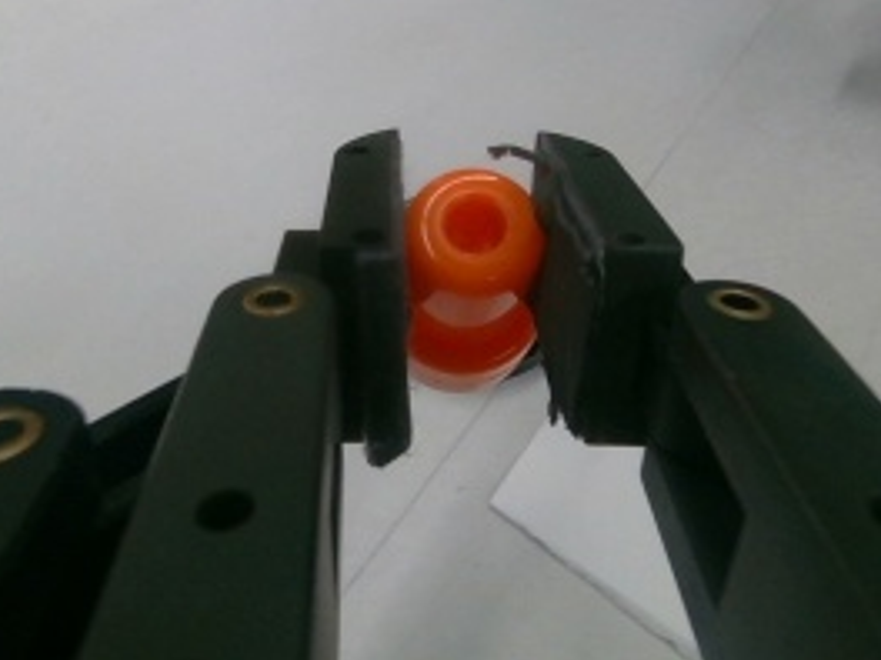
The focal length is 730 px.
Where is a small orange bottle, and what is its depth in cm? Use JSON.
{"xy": [472, 228], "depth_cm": 10.7}
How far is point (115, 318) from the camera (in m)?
0.217
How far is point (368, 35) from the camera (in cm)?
31.7
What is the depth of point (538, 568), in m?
0.186
